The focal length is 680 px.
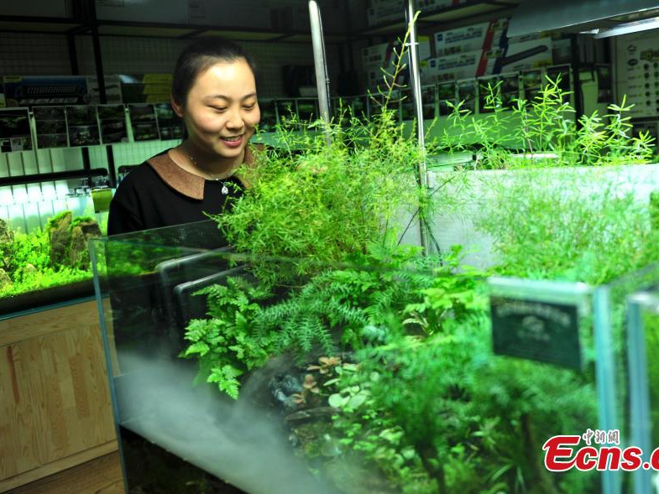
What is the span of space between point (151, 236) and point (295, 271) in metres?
0.53

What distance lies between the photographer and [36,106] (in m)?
3.54

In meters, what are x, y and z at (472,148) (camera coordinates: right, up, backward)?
(0.38, 0.27, -1.81)

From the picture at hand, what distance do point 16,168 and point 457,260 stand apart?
2.84m

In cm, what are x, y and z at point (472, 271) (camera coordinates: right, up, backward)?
(25, -4, -117)

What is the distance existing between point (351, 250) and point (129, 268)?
1.55 ft

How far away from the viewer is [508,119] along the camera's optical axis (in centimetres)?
169

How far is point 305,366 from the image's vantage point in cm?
110

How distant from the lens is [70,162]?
377 cm

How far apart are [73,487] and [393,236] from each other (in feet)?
6.64

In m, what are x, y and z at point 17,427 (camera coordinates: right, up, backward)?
(-1.26, -0.73, -2.75)

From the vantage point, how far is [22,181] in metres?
3.40

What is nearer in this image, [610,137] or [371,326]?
[371,326]

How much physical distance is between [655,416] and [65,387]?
8.72 ft

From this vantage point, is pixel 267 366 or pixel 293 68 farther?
pixel 293 68

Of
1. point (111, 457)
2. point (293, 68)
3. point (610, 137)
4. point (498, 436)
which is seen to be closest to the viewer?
point (498, 436)

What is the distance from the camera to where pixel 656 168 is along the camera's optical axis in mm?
1314

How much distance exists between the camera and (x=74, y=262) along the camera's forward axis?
114 inches

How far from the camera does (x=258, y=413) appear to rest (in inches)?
45.7

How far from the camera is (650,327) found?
0.65m

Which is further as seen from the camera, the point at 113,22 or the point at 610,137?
the point at 113,22

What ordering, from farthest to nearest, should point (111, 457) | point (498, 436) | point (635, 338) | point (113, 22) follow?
point (113, 22) → point (111, 457) → point (498, 436) → point (635, 338)

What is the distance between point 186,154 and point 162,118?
2.08 metres
